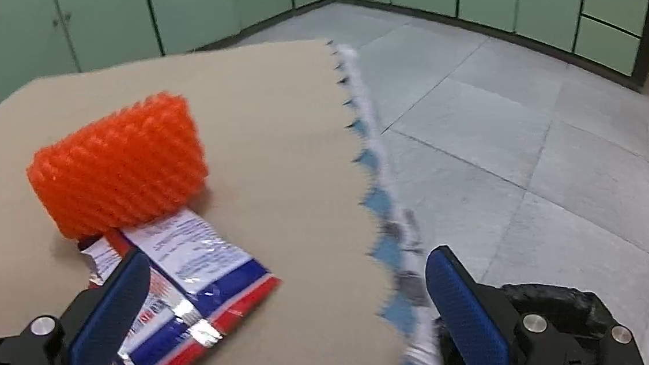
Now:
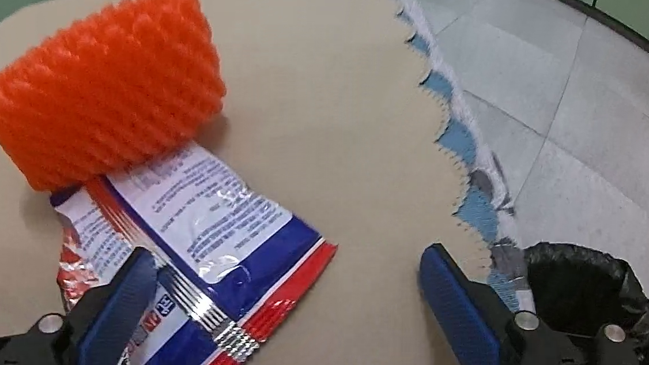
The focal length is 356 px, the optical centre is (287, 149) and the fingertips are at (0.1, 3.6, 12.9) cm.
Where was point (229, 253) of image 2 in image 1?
[205, 276]
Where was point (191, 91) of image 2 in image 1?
[183, 171]
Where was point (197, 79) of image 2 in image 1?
[187, 163]
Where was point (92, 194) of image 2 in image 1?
[110, 240]
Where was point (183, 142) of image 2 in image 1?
[178, 207]
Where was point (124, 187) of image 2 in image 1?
[134, 236]
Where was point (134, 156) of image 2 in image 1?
[141, 215]
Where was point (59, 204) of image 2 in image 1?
[84, 249]
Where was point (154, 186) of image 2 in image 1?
[155, 235]
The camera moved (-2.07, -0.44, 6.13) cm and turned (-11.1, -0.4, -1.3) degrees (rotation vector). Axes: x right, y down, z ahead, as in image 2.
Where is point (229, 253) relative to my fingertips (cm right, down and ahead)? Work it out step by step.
Same point in image 1: (205, 276)
Lens distortion: too large to triangulate
Depth by eye ≈ 11.1 cm
Right of the camera ≈ -1.9 cm
Down from the camera ≈ 3.4 cm
Offset = (right, down, depth) - fingertips = (-1.9, 3.4, 11.1) - (0.1, 3.6, 12.9) = (-2.0, -0.2, -1.8) cm
Would the fingertips close on that exact spot? maybe
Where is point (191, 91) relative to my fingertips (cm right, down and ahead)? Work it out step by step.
Same point in image 1: (183, 171)
Lens distortion: small
Without the rotation = (183, 171) rotated by (11.1, 0.4, 1.3) degrees = (185, 99)
Parallax in y = 99 - 91 = 8 px, too small to triangulate
Depth by eye ≈ 13.9 cm
Right of the camera ≈ -3.9 cm
Down from the camera ≈ -2.4 cm
Offset = (right, down, depth) - fingertips = (-3.9, -2.4, 13.9) - (0.1, 3.6, 12.9) = (-4.0, -6.0, 1.0) cm
Would the fingertips close on that exact spot? no
